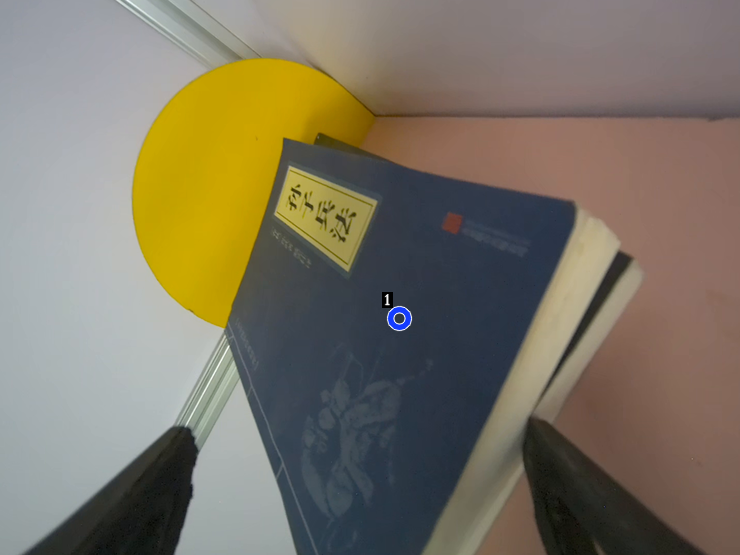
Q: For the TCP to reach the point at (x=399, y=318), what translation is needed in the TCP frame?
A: Right: 1.6 cm, up: 1.8 cm, forward: 2.6 cm
